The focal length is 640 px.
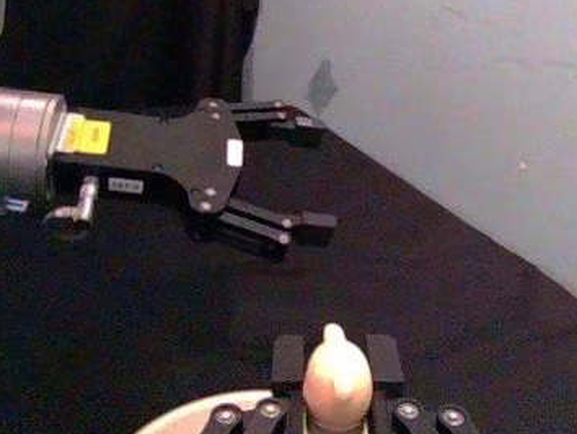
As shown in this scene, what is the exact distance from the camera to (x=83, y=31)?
0.90m

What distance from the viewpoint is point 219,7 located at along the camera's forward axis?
91.3 centimetres

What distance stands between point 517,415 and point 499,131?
260 mm

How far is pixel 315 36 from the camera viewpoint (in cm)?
80.2

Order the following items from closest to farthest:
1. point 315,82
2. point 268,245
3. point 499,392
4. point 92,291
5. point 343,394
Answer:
point 343,394 → point 268,245 → point 499,392 → point 92,291 → point 315,82

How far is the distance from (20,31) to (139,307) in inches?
23.30

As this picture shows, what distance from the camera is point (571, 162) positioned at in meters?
0.49

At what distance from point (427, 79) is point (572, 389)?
0.33 m

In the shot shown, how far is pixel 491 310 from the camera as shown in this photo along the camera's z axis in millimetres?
471

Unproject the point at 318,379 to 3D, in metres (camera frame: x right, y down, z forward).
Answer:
(0.007, 0.035, 0.145)

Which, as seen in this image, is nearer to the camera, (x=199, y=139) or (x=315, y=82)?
(x=199, y=139)

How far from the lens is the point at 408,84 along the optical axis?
654 mm

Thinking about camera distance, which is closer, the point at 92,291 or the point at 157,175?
the point at 157,175

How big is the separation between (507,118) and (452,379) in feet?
0.81

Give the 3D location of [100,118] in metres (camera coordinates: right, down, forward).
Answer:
(-0.102, -0.054, 0.346)

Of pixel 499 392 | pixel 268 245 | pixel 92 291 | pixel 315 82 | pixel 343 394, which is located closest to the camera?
pixel 343 394

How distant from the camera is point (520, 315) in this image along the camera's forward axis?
469 millimetres

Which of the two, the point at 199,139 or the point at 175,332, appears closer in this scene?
the point at 199,139

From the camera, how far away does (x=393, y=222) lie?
0.58 meters

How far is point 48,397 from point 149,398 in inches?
2.12

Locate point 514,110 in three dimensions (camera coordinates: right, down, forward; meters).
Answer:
(0.191, -0.091, 0.533)

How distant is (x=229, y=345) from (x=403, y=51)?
378 mm

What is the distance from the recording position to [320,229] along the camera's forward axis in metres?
0.33
